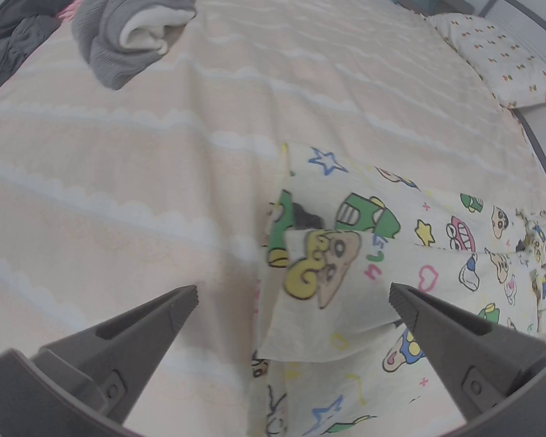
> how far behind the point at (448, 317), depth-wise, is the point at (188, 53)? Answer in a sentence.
That's about 0.109m.
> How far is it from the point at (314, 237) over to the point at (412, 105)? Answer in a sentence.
It comes to 0.263m.
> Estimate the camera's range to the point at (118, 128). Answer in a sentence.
I'd estimate 0.136m.
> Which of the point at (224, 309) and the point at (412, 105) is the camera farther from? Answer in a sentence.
The point at (412, 105) is farther.
